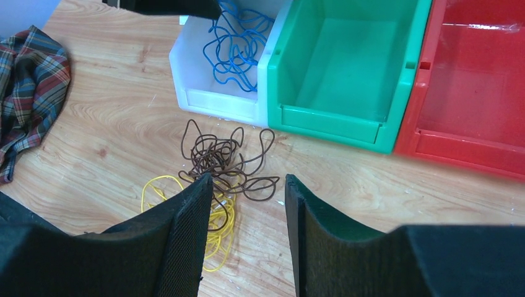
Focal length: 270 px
1. How far does the hand need to go straight ahead to be even with the red bin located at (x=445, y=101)?
Looks like 12 cm.
2. How far left/right must the TCP travel to sit in line with the red bin?
About 19 cm to the right, I think.
